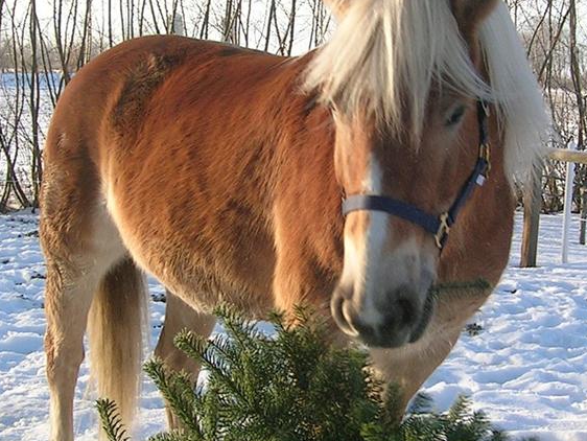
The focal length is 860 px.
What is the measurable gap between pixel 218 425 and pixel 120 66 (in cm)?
277

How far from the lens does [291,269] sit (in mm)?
2466

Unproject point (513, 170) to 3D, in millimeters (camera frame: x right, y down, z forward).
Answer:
(659, -149, 2531)

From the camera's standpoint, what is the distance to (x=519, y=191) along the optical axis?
127 inches

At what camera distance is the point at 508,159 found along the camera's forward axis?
8.12 ft

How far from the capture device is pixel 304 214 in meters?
2.46

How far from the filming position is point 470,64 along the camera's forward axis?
2.20 m

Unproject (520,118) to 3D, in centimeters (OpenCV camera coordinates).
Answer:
(65, -29, 241)

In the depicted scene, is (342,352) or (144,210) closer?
(342,352)

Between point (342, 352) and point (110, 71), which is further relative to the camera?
point (110, 71)

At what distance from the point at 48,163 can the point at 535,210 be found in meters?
5.31

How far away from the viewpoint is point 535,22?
11.9 m

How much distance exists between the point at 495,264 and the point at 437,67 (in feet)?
2.59

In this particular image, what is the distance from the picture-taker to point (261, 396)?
4.22 feet

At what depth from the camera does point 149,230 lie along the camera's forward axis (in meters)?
3.22

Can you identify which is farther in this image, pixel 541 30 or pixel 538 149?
pixel 541 30

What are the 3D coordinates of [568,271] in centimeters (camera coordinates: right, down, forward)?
(257, 47, 784)

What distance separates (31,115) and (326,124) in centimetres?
951

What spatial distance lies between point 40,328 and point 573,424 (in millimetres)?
3587

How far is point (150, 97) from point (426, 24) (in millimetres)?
1741

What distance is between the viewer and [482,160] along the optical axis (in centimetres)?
224

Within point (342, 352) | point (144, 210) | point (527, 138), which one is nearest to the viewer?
point (342, 352)

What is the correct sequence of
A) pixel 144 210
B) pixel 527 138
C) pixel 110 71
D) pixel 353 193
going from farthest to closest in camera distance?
pixel 110 71, pixel 144 210, pixel 527 138, pixel 353 193
